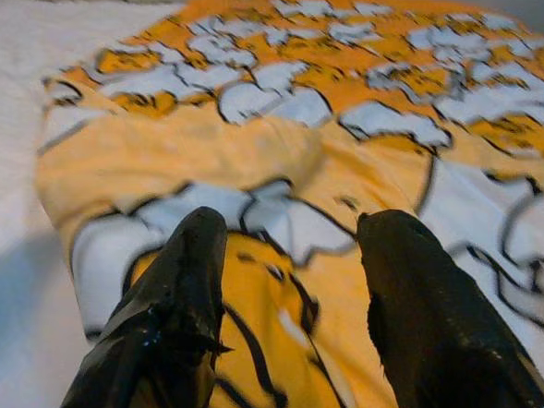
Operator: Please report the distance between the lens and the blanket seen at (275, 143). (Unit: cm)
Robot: approximately 34 cm
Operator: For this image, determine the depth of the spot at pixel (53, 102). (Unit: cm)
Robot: approximately 47 cm
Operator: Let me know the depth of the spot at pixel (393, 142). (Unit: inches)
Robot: approximately 17 in
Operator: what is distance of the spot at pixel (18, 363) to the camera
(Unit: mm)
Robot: approximately 237 mm
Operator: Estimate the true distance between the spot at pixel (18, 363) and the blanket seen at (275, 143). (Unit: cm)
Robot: approximately 25 cm
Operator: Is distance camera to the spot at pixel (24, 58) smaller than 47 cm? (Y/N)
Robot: N
